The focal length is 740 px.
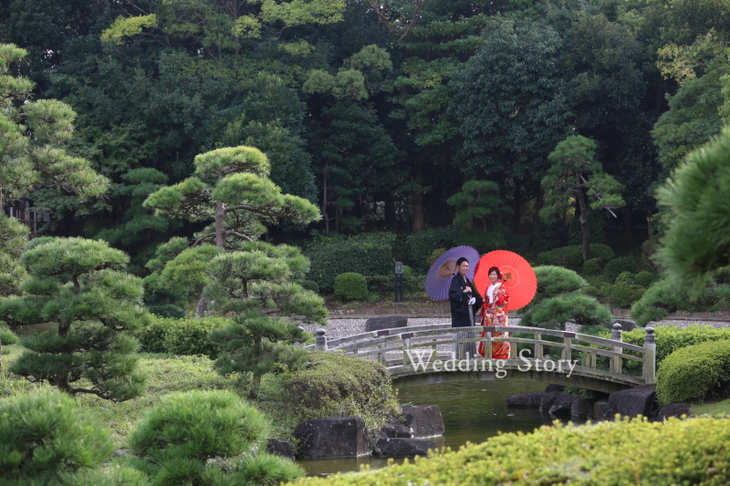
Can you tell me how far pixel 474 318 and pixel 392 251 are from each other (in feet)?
45.5

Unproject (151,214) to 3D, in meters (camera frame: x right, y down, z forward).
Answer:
(-6.46, -0.86, 22.30)

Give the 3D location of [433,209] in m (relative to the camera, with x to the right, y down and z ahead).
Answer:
(2.57, -1.26, 27.39)

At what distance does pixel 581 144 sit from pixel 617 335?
11.1 m

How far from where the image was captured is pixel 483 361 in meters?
10.3

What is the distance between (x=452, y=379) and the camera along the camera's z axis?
34.3 ft

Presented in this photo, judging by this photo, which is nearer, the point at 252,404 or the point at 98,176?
the point at 252,404

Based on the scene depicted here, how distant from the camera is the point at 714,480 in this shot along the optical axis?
133 inches

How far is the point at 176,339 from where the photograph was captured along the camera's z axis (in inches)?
493

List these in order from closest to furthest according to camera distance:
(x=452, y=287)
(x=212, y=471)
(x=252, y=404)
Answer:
1. (x=212, y=471)
2. (x=252, y=404)
3. (x=452, y=287)

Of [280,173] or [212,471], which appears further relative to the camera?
[280,173]

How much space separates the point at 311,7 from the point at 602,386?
17.8 metres

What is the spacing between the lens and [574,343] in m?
11.9

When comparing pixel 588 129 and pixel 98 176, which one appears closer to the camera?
pixel 98 176

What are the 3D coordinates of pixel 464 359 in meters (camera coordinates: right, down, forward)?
(1.40, 1.65, 10.41)

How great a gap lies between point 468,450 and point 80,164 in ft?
26.1

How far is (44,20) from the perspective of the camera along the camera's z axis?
79.7 feet

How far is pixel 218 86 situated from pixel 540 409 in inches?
629

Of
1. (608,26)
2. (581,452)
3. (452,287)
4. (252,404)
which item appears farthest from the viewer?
(608,26)

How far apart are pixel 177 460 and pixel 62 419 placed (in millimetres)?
860

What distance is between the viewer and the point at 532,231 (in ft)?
83.5

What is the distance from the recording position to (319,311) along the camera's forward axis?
30.0 ft

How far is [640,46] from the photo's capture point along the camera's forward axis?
22.1m
